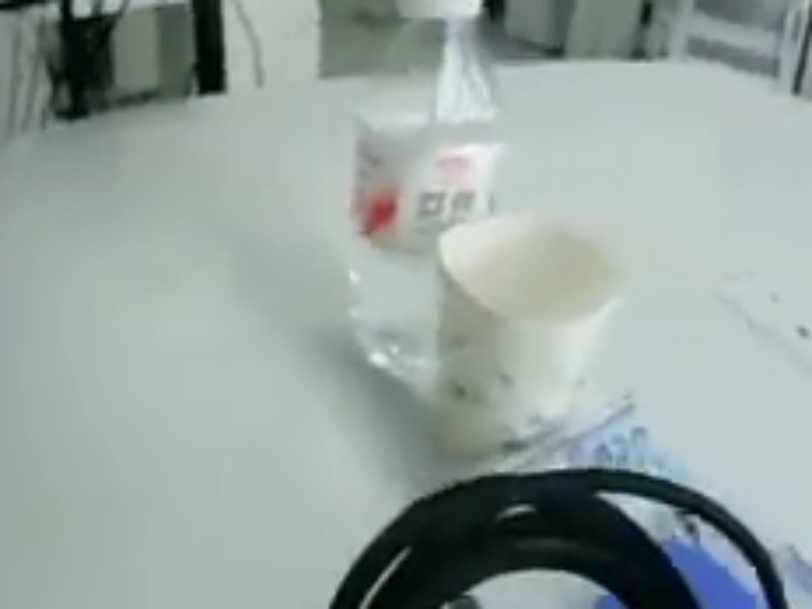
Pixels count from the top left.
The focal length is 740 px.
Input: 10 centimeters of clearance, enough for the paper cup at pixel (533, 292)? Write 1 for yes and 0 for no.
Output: 1
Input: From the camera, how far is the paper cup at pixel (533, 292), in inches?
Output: 10.6 inches
